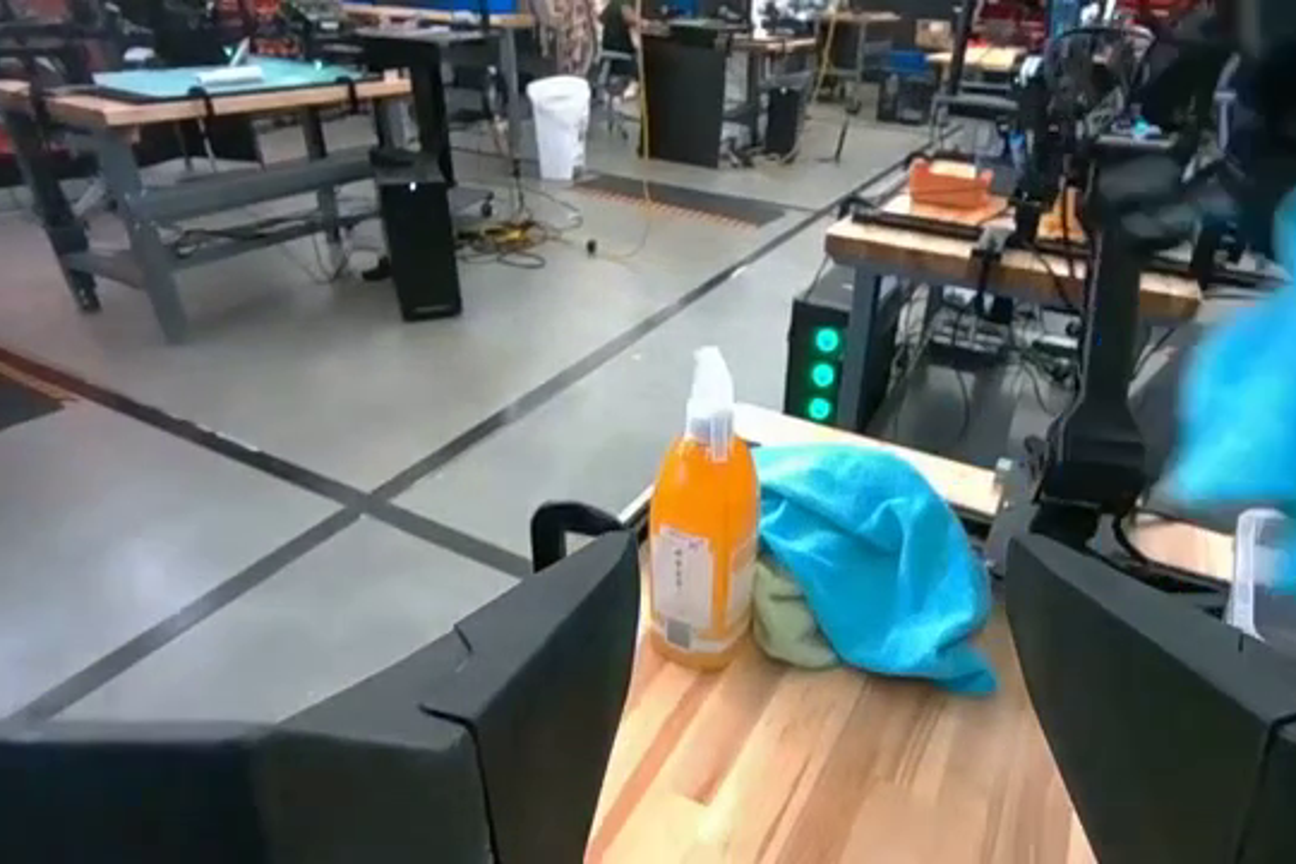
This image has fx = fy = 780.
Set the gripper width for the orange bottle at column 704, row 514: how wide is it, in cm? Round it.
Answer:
8
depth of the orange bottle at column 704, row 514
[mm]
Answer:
547
